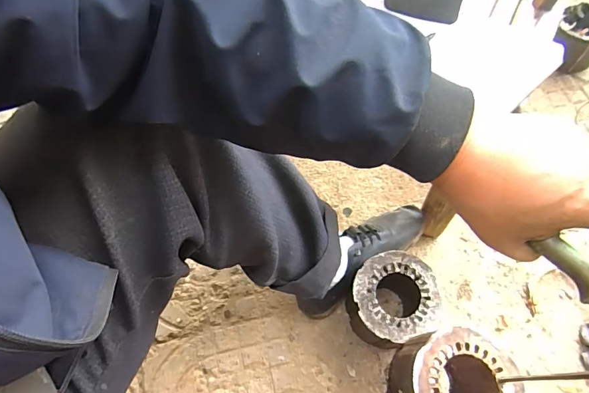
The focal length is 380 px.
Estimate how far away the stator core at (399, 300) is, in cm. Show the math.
Edges: (393, 251), (393, 349)
Actual span ≈ 15.5 cm
Span in pixels = 349 − 251 = 98 px
Depth = focal length × actual span ÷ span in pixels = 380 × 15.5 ÷ 98 = 60.1 cm
